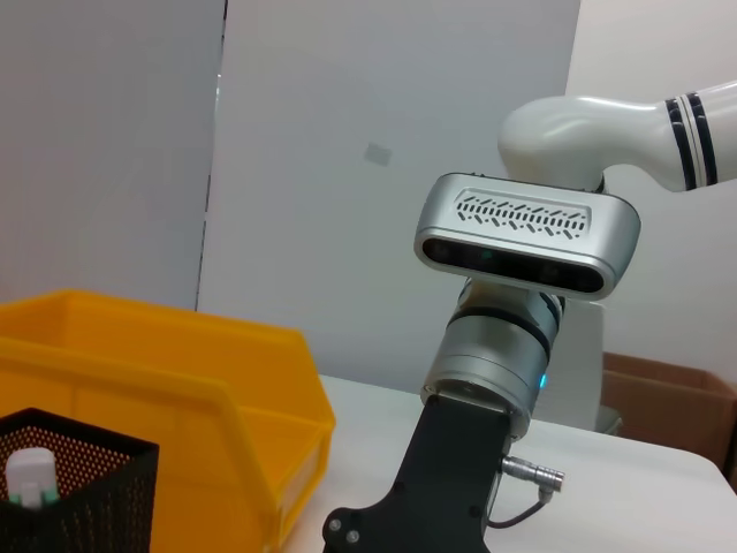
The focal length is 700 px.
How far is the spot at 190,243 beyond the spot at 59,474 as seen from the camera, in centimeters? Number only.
50.7
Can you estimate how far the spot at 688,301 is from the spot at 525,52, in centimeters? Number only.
219.4
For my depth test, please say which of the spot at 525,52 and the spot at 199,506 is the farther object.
spot at 525,52
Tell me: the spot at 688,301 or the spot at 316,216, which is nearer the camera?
spot at 316,216
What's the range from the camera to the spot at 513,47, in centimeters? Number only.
79.2
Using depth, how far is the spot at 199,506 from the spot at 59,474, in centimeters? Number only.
8.8
